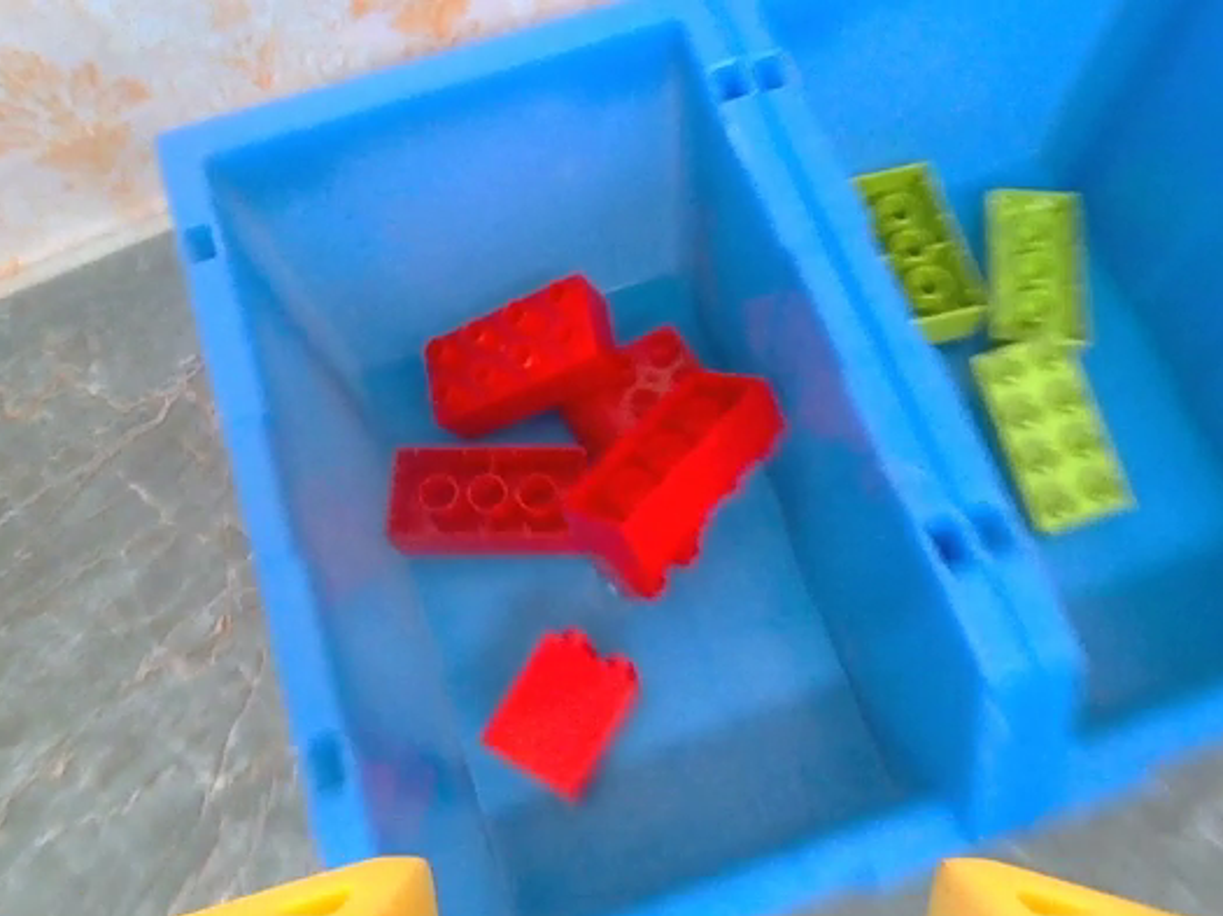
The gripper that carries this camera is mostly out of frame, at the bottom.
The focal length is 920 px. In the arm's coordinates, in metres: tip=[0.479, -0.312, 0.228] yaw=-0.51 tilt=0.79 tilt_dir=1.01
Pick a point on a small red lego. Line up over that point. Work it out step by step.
Small red lego: pixel (460, 499)
Spot straight below the gripper: (661, 889)
Error right in the image: about -0.065 m
Error up in the image: about 0.120 m
Image right, in the arm's axes = (cos(yaw), sin(yaw)) = (cos(-0.51), sin(-0.51)) = (0.873, -0.488)
Image up, in the arm's axes = (-sin(yaw), cos(yaw)) = (0.488, 0.873)
Move = error right * image right + error up * image up = -0.065 * (0.873, -0.488) + 0.120 * (0.488, 0.873) = (0.002, 0.136) m
New position = tip + move = (0.479, -0.312) + (0.002, 0.136) = (0.481, -0.176) m
Distance to move = sqrt(0.002^2 + 0.136^2) = 0.136 m
Lined up already (within 0.02 m)? 0.136 >= 0.02, so no
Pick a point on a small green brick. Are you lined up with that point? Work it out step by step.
Small green brick: pixel (1035, 227)
Spot straight below the gripper: (661, 889)
Error right in the image: about 0.139 m
Error up in the image: about 0.228 m
Image right, in the arm's axes = (cos(yaw), sin(yaw)) = (cos(-0.51), sin(-0.51)) = (0.873, -0.488)
Image up, in the arm's axes = (-sin(yaw), cos(yaw)) = (0.488, 0.873)
Move = error right * image right + error up * image up = 0.139 * (0.873, -0.488) + 0.228 * (0.488, 0.873) = (0.233, 0.131) m
New position = tip + move = (0.479, -0.312) + (0.233, 0.131) = (0.712, -0.181) m
Distance to move = sqrt(0.233^2 + 0.131^2) = 0.267 m
Lined up (within 0.02 m)? 0.267 >= 0.02, so no
